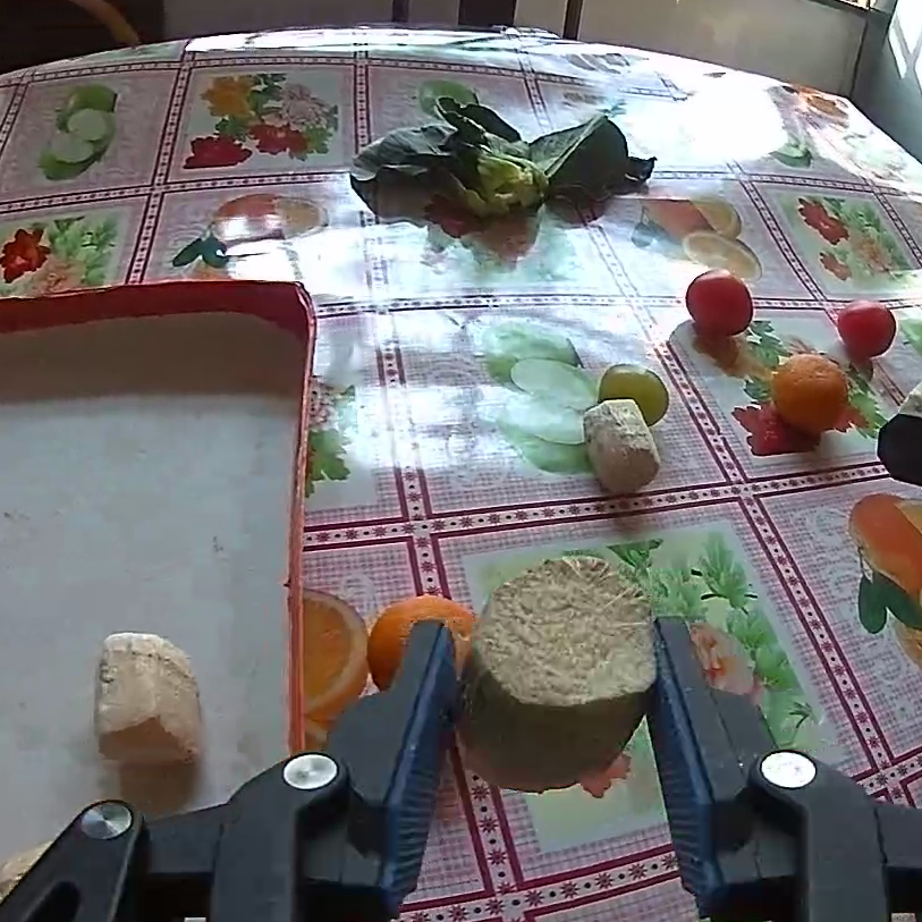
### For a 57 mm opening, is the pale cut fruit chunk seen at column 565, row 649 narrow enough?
Yes

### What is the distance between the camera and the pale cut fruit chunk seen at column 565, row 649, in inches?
4.2

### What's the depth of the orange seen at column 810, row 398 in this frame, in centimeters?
27.8

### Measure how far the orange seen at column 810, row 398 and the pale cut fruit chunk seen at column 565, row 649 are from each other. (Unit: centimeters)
20.9

